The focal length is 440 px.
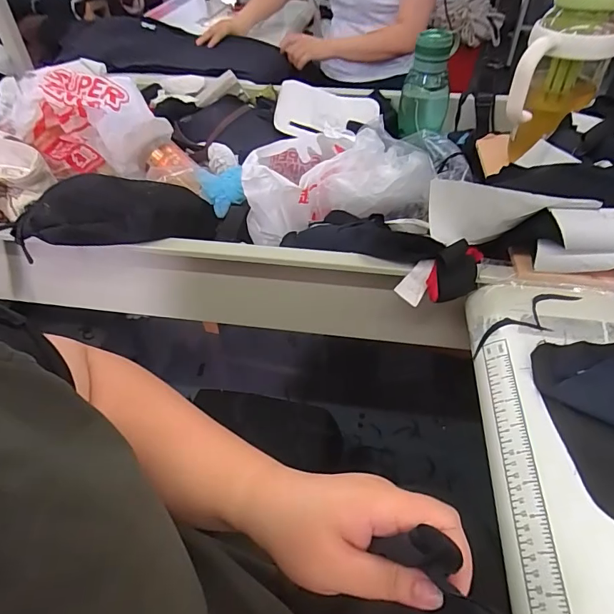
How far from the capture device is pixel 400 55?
3.741 ft

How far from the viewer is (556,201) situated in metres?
0.44

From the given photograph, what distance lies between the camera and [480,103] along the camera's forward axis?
35.21 inches

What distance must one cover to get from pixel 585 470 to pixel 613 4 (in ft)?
1.85

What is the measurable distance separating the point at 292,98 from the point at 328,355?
30.68 inches

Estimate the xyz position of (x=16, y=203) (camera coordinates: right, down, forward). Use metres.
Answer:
(-0.371, -0.133, 0.553)

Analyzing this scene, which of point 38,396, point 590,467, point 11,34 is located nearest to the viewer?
point 38,396

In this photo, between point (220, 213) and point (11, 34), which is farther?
point (11, 34)

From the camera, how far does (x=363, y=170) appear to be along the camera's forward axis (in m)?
0.61

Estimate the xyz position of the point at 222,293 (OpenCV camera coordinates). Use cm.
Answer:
(-11.8, -2.0, 60.7)

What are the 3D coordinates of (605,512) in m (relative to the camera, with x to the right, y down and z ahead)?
(0.218, 0.151, 0.322)

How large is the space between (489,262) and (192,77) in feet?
2.52

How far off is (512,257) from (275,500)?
0.40 meters

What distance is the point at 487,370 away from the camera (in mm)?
437

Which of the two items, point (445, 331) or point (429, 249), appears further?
point (445, 331)

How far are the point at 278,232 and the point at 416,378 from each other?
2.871ft

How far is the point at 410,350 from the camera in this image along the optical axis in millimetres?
1320

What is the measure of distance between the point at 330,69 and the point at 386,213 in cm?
79.1

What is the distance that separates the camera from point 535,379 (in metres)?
0.40

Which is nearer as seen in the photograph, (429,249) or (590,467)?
(590,467)

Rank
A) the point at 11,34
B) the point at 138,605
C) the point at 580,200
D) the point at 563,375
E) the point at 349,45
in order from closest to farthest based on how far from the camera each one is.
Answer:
the point at 138,605
the point at 563,375
the point at 580,200
the point at 11,34
the point at 349,45

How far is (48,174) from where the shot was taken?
0.53m

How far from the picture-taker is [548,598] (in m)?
0.29
